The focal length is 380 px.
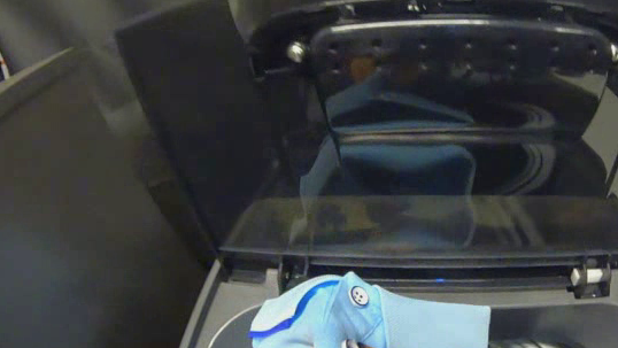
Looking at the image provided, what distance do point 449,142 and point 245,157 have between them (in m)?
0.116

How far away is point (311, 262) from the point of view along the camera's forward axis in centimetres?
26.5

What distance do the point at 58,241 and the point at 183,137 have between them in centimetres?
11.2

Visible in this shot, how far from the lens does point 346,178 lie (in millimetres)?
212

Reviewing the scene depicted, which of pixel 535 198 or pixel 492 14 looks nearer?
pixel 492 14

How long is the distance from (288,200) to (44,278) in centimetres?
16.8

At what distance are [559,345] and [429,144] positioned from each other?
0.223 m

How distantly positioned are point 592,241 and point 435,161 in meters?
0.129

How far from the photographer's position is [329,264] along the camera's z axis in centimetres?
26.1

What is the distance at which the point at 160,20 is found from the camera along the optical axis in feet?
0.569

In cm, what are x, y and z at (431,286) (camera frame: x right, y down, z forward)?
(8.3, 8.9, 23.9)

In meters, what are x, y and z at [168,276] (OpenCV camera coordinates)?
(-0.123, 0.097, 0.297)

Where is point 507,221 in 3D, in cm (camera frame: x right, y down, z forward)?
(11.7, 3.1, 20.0)

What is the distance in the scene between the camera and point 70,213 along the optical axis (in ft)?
0.688

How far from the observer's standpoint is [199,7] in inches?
6.50

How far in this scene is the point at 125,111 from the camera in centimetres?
77.3

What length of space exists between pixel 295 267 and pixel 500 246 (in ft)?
0.484

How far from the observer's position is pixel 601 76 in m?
0.130

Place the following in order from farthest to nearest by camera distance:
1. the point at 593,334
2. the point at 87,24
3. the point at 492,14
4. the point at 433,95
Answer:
the point at 87,24, the point at 593,334, the point at 433,95, the point at 492,14

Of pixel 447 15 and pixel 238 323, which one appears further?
pixel 238 323

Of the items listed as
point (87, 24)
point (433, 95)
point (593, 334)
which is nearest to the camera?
point (433, 95)

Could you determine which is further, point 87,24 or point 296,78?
point 87,24

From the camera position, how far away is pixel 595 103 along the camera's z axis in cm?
13.9
